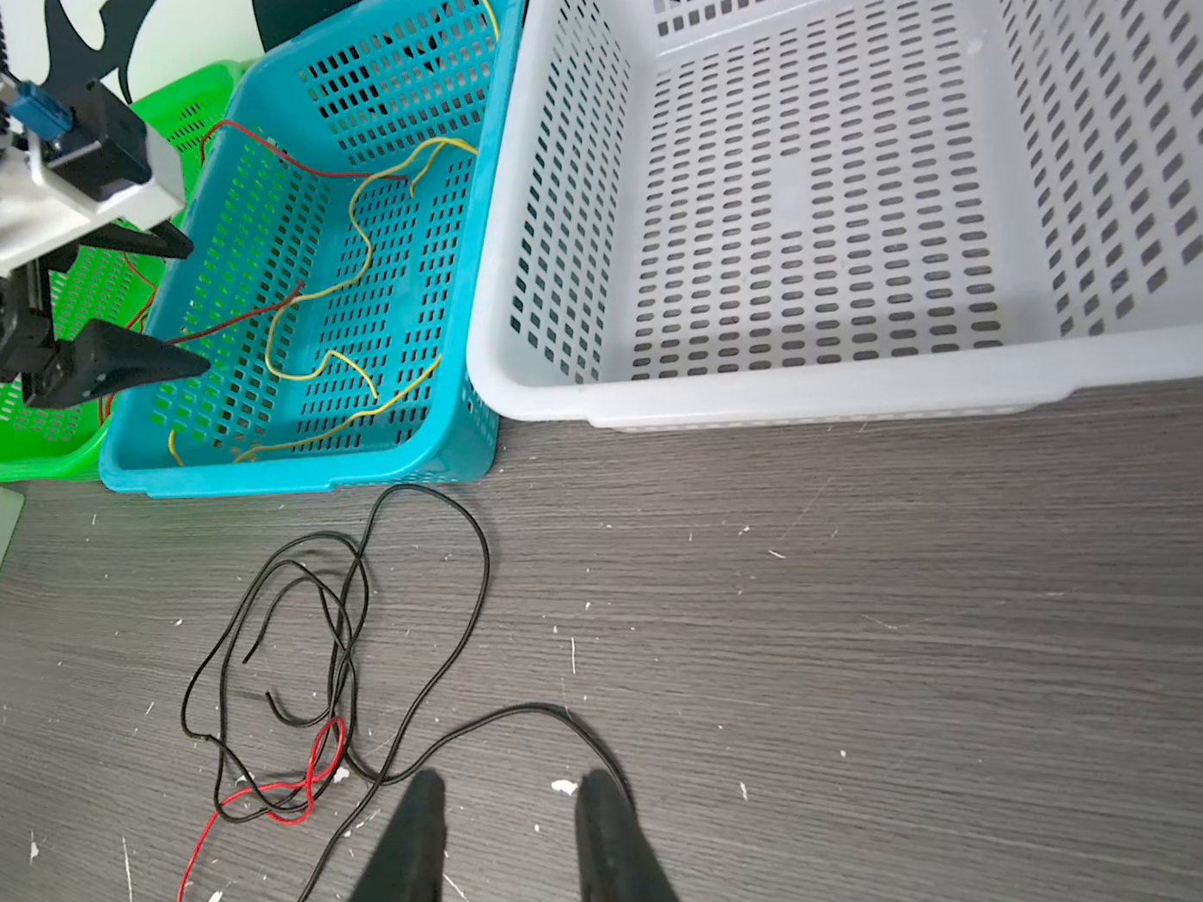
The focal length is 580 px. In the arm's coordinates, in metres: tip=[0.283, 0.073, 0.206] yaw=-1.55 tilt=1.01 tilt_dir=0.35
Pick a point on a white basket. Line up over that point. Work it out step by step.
White basket: pixel (880, 179)
Where the gripper would land: (725, 785)
Gap right in the image ≈ 0.122 m
Gap up in the image ≈ 0.269 m
Image right, in the arm's axes = (cos(yaw), sin(yaw)) = (cos(-1.55), sin(-1.55)) = (0.021, -1.000)
Image up, in the arm's axes = (-sin(yaw), cos(yaw)) = (1.000, 0.021)
Move = gap right × image right + gap up × image up = 0.122 × (0.021, -1.000) + 0.269 × (1.000, 0.021) = (0.272, -0.116) m
New position = tip + move = (0.283, 0.073) + (0.272, -0.116) = (0.555, -0.043) m
Distance to move = √(0.272² + (-0.116)²) = 0.296 m
Lined up before moving (within 0.02 m)? 0.296 ≥ 0.02, so no
